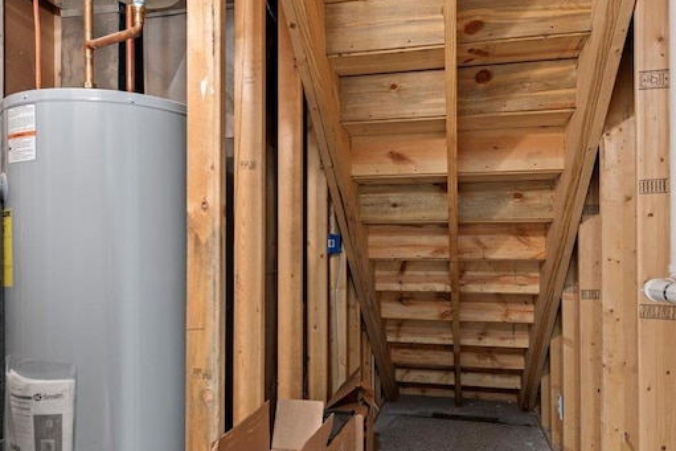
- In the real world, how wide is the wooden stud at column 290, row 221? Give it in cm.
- 8.5 centimeters
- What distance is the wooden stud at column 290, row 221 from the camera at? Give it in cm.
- 204.1 centimeters
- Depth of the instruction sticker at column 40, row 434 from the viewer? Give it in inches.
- 55.6 inches
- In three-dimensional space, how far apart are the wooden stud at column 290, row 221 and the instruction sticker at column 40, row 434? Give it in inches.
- 40.6 inches
